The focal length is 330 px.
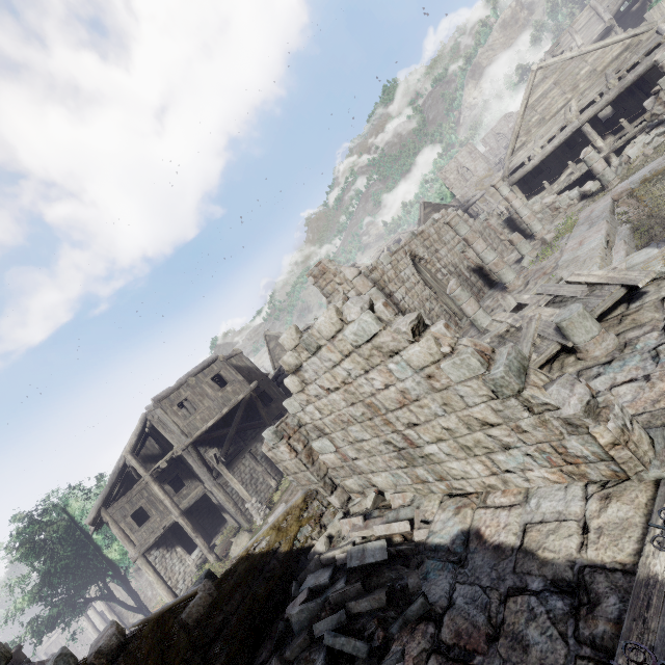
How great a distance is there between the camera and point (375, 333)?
16.6 ft

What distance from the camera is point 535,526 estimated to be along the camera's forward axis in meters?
4.38

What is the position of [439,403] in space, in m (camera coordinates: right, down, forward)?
(1.65, 1.10, 5.14)

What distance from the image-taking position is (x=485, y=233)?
67.0ft

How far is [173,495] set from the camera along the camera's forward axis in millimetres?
20609

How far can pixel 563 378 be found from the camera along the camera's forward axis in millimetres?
4195

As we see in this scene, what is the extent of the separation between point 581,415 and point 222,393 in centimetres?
1877

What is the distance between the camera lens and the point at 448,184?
2088 inches

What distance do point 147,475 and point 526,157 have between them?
2939 centimetres

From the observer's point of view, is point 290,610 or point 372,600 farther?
point 290,610

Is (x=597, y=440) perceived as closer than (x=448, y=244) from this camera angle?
Yes

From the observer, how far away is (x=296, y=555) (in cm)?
766

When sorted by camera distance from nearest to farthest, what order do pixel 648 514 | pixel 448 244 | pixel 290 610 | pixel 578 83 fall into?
pixel 648 514 → pixel 290 610 → pixel 448 244 → pixel 578 83

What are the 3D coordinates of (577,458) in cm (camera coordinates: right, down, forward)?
(313, 162, 425)

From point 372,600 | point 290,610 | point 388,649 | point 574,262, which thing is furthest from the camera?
point 574,262

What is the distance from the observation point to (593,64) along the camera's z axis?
18.6m

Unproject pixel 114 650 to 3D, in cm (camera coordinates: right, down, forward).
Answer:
(-363, 532, 555)

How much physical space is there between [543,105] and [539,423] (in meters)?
24.8

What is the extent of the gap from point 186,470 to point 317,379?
1914cm

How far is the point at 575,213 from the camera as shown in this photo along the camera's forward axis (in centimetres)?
1688

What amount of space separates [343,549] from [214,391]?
1546 cm

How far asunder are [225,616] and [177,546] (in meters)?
18.7
